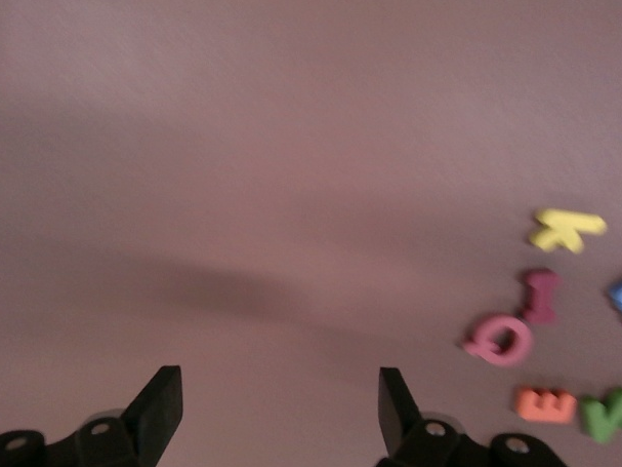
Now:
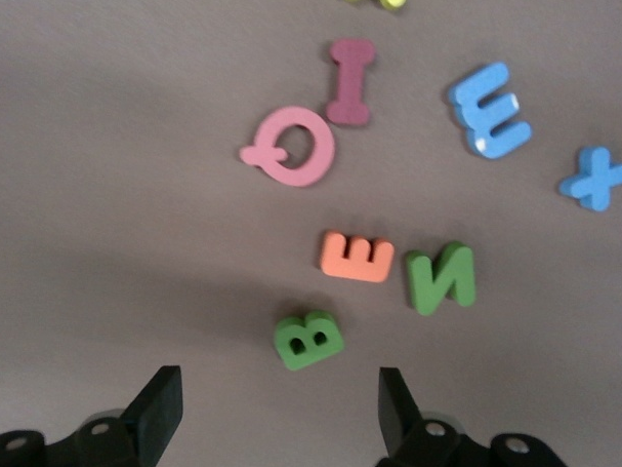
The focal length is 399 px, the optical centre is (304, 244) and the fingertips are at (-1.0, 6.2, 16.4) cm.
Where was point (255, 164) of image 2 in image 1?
[475, 353]
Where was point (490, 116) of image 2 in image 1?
out of view
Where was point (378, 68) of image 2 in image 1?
[563, 288]
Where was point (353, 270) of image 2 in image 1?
[545, 416]
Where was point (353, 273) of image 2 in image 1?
[545, 418]
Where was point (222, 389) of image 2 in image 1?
out of view
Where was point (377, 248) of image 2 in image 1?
[561, 399]
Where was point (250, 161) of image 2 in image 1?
[471, 352]
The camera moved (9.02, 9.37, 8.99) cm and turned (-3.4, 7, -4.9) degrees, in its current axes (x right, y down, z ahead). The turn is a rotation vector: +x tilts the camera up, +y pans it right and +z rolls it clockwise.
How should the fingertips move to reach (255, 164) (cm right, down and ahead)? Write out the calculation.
Match in image 1: (475, 353)
Lens distortion: small
Without the rotation = (475, 353) rotated by (3.4, -7, 4.9) degrees = (410, 335)
Shift in y = 335 - 164 = 171 px
Pixels from centre = 335 - 244 = 91 px
Depth = (focal length × move down - pixels from centre × move ahead) / shift = (399 × 9.37 - 91 × 8.99) / 171 = (3738.63 - 818.09) / 171 = 2920.54 / 171 = 17.1 cm
Right of the camera = (x - centre x) × depth / focal length = (255 - 304) × 17.1 / 399 = -2.1 cm
Down from the camera = (y - centre y) × depth / focal length = (164 - 244) × 17.1 / 399 = -3.4 cm
Offset = (right, down, depth) - fingertips = (-2.1, -3.4, 17.1) - (-1.0, 6.2, 16.4) = (-1.1, -9.6, 0.7) cm
If I closed now, would that point be between the fingertips? no
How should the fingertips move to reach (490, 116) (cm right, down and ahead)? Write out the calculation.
Match in image 1: out of view, so can't triangulate
Depth by eye ≈ 16.8 cm
Right of the camera = (x - centre x) × depth / focal length = (490 - 304) × 16.8 / 399 = 7.8 cm
Down from the camera = (y - centre y) × depth / focal length = (116 - 244) × 16.8 / 399 = -5.4 cm
Offset = (right, down, depth) - fingertips = (7.8, -5.4, 16.8) - (-1.0, 6.2, 16.4) = (8.8, -11.6, 0.4) cm
If I closed now, would that point be between the fingertips? no
